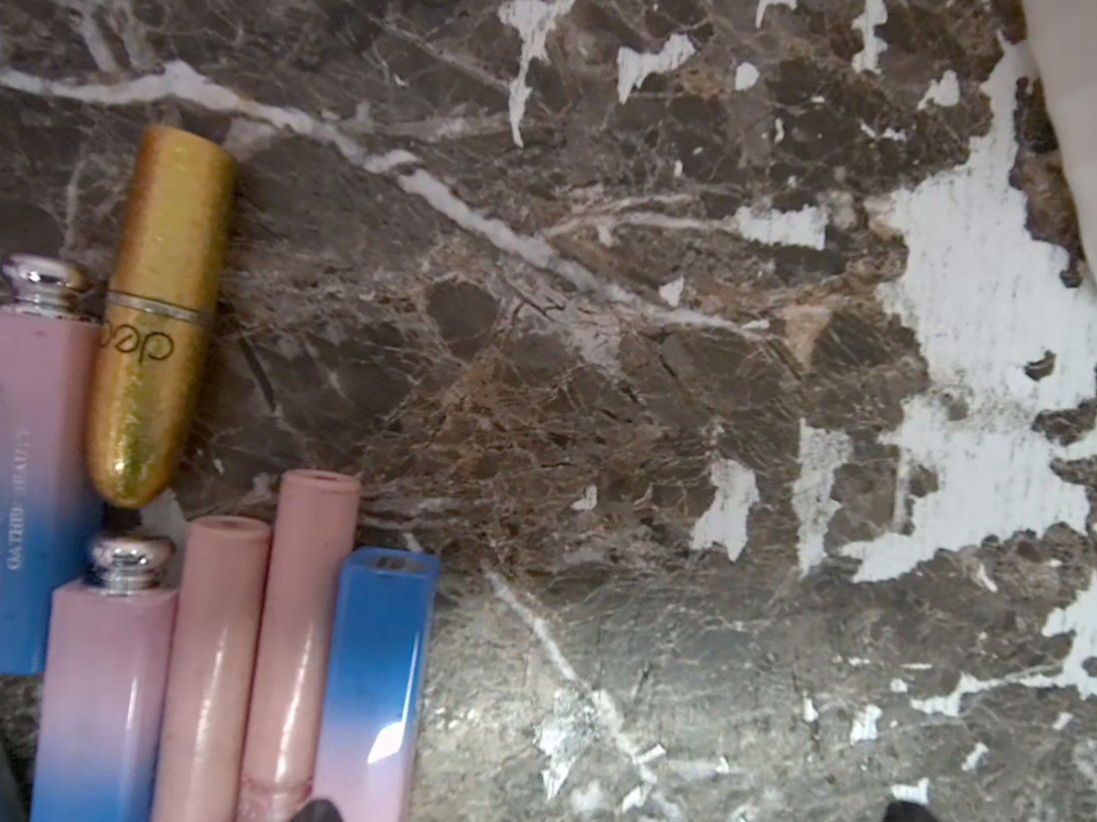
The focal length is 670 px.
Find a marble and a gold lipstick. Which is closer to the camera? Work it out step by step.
Marble: pixel (662, 280), depth ~ 16.4 cm
Gold lipstick: pixel (162, 293), depth ~ 13.8 cm
Compare the depths: 13.8 < 16.4
Answer: gold lipstick
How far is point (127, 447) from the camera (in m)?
0.140
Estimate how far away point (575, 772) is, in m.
0.172
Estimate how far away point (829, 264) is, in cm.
16.8
